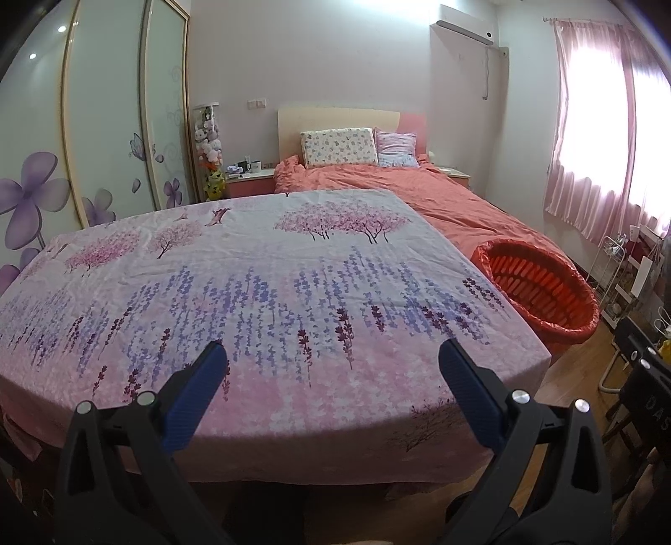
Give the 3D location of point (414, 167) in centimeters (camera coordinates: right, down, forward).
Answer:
(72.7, -97.2, 213.9)

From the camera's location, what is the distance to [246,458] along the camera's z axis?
0.521ft

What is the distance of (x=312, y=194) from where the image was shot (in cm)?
61.6

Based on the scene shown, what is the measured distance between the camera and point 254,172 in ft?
6.85

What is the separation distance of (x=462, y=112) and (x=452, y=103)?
0.581ft

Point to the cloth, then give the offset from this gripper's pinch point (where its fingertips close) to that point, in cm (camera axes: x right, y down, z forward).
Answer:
(251, 285), offset (-10.2, -2.1, 17.9)

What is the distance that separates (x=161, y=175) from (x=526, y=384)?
211.3 centimetres

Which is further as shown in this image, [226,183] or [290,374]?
[226,183]

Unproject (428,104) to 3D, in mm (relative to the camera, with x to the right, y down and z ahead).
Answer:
(1002, -1808, 2173)

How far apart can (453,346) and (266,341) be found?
18.4cm

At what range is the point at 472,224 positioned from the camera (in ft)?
3.84

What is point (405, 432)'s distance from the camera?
0.584ft

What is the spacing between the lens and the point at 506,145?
7.615ft

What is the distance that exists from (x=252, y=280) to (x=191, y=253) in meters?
0.15

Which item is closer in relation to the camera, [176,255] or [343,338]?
[343,338]

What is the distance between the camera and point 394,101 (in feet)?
6.96

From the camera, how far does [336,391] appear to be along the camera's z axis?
7.64 inches

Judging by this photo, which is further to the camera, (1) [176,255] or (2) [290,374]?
(1) [176,255]
